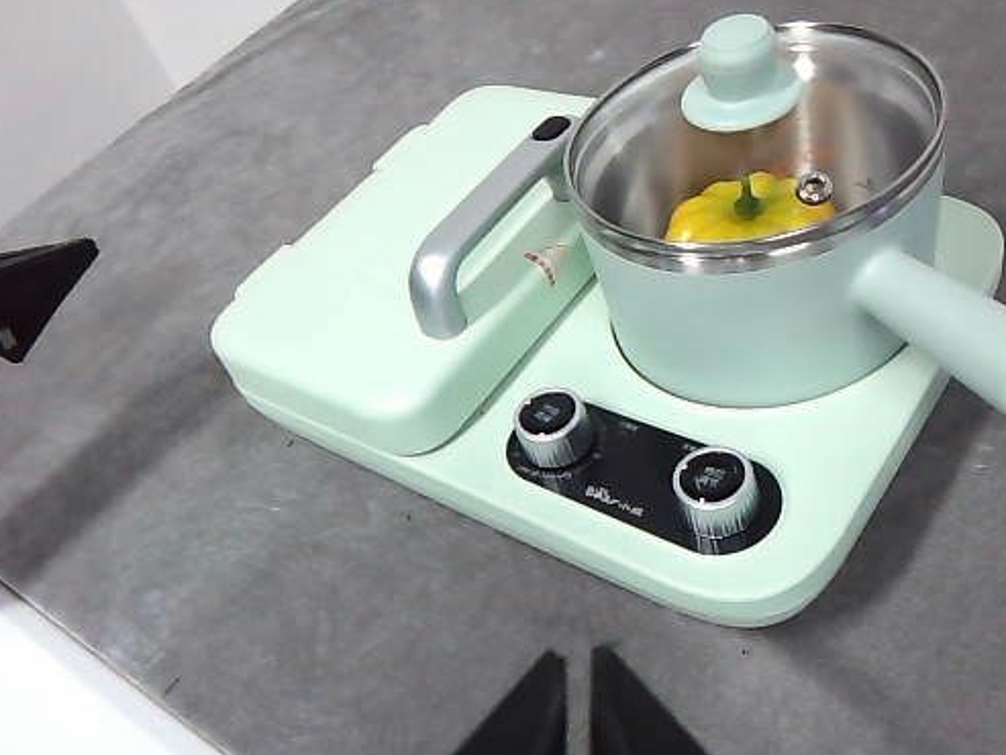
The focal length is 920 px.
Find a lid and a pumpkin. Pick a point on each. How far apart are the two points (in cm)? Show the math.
Lid: pixel (772, 101), depth ≈ 36.1 cm
Pumpkin: pixel (745, 213), depth ≈ 39.8 cm
Difference in the image plane ≈ 3.4 cm
Depth difference = 39.8 - 36.1 = 3.7 cm
Distance = sqrt(difference in the image plane^2 + depth difference^2) = sqrt(3.4^2 + 3.7^2) = 5.0 cm
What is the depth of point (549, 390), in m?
0.418
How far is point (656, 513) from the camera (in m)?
0.382
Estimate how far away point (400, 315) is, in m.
0.455
